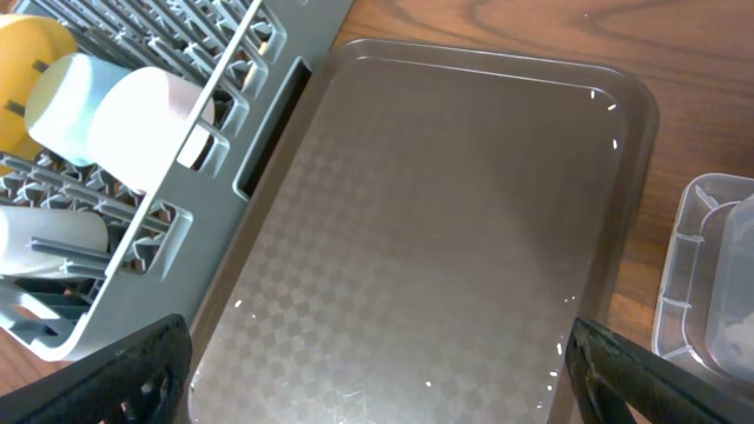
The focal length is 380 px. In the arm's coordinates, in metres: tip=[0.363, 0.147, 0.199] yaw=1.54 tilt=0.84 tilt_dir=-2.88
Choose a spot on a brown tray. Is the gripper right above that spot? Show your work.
Brown tray: pixel (422, 258)
Where the gripper would land: (461, 356)
Offset right in the picture ~ -0.025 m
Offset up in the picture ~ 0.073 m
Picture right, in the arm's axes = (cos(yaw), sin(yaw)) = (cos(1.54), sin(1.54)) = (0.031, 1.000)
Picture up, in the arm's axes = (-sin(yaw), cos(yaw)) = (-1.000, 0.031)
Move = offset right * picture right + offset up * picture up = -0.025 * (0.031, 1.000) + 0.073 * (-1.000, 0.031) = (-0.074, -0.023) m
Target = tip + move = (0.363, 0.147) + (-0.074, -0.023) = (0.289, 0.124) m
Distance to move = sqrt((-0.074)**2 + (-0.023)**2) = 0.077 m
Lined up (within 0.02 m)? 0.077 >= 0.02, so no
